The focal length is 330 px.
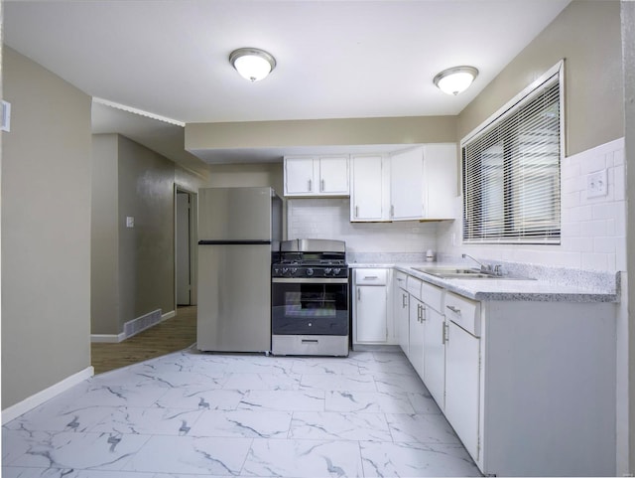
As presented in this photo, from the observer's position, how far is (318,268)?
3232mm

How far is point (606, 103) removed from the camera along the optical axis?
1.52 m

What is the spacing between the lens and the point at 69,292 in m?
2.56

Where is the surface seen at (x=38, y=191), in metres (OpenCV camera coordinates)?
(-1.95, -0.33, 2.30)

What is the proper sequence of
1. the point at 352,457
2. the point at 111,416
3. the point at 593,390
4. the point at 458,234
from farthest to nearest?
the point at 458,234
the point at 111,416
the point at 352,457
the point at 593,390

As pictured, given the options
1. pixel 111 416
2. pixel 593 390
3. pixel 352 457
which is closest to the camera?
pixel 593 390

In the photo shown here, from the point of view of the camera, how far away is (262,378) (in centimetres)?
271

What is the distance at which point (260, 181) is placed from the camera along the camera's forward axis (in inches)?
159

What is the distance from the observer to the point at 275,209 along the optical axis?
139 inches

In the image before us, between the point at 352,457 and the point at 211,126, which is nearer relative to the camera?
the point at 352,457

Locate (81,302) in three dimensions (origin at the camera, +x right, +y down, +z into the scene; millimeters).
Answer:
(-1919, 517, 2686)

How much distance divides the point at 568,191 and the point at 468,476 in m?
1.54

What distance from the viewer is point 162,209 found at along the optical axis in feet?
15.4

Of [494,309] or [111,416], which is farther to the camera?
[111,416]

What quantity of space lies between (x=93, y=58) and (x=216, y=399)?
2.51m

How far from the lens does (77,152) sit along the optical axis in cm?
265

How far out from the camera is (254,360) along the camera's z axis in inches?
123

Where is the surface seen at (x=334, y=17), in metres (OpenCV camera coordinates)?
(0.10, -1.24, 1.85)

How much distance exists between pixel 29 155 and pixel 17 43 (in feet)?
2.27

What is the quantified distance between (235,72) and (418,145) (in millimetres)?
1868

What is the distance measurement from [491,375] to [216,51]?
2441 mm

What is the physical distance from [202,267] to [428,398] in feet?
7.58
